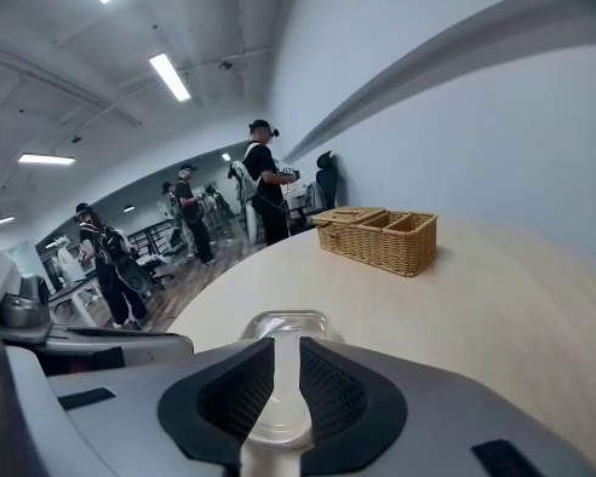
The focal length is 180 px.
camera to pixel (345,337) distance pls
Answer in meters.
0.235
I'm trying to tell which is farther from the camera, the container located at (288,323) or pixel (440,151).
pixel (440,151)
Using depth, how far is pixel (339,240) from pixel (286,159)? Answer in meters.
3.463
